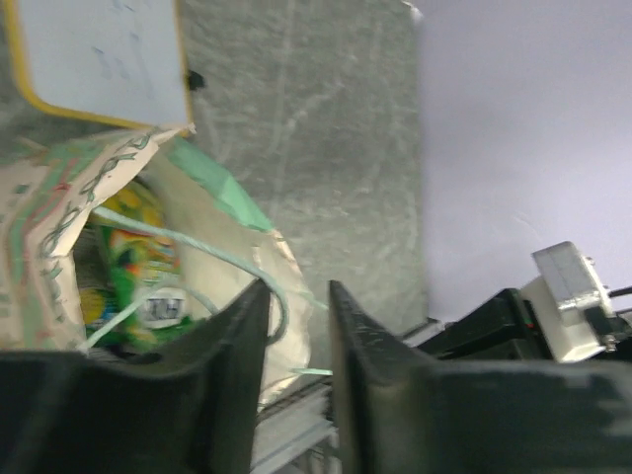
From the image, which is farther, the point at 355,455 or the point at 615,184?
the point at 615,184

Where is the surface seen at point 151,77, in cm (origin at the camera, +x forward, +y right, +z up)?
(39.9, -17.0, 16.9)

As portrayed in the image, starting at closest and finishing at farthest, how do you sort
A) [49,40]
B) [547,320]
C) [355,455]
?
[355,455]
[547,320]
[49,40]

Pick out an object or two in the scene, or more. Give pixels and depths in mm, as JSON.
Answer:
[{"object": "white wood-framed board", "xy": [99, 59], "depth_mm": 333}, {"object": "green packet", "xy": [137, 257], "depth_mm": 316}]

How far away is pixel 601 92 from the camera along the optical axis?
2.136 ft

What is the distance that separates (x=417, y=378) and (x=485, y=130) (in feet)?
2.855

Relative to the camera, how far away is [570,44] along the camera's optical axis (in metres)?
0.674

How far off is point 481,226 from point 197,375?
2.811 ft

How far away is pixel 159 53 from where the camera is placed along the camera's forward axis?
1.359 feet

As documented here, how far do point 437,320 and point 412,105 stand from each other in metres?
0.506

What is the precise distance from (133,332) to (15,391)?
31.3 centimetres

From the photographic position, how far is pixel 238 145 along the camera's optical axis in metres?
0.544

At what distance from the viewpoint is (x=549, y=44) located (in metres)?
0.697

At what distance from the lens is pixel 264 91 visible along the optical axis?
0.571 metres

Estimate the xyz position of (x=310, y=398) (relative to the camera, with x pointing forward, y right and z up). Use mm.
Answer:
(657, -8, -270)

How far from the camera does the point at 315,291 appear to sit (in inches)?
25.92

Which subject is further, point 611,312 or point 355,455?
point 611,312

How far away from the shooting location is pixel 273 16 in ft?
1.889
